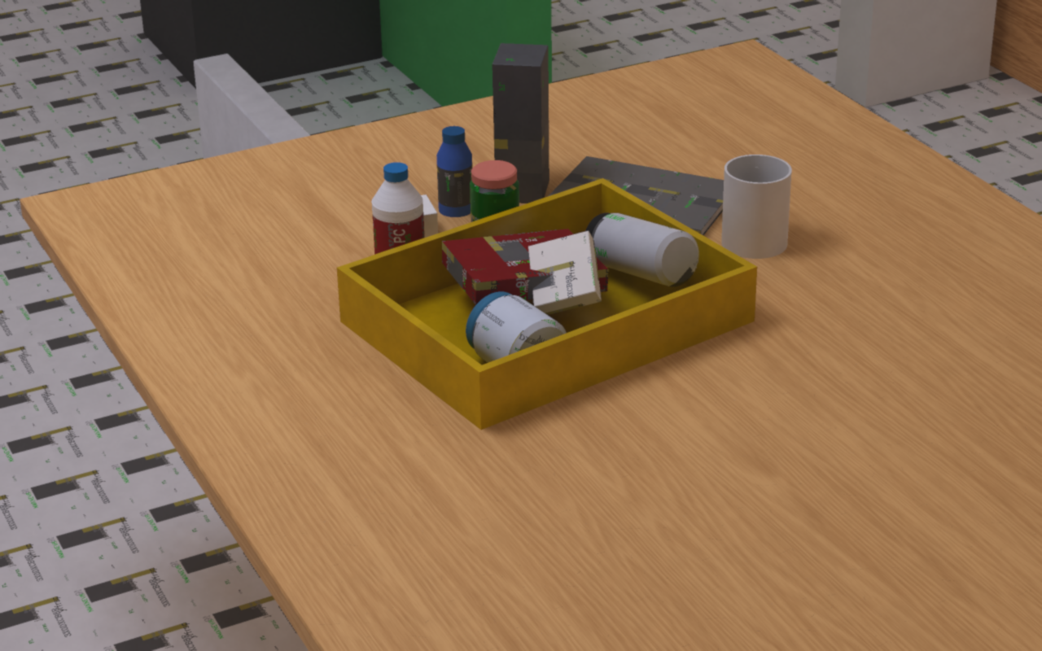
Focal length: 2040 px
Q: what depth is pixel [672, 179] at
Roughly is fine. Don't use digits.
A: two hundred seventy-six centimetres
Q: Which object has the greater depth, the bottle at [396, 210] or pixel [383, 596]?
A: the bottle at [396, 210]
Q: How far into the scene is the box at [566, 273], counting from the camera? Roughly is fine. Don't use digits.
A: two hundred thirty-seven centimetres
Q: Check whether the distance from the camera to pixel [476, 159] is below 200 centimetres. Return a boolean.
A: false
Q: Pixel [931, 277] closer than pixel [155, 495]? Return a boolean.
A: true
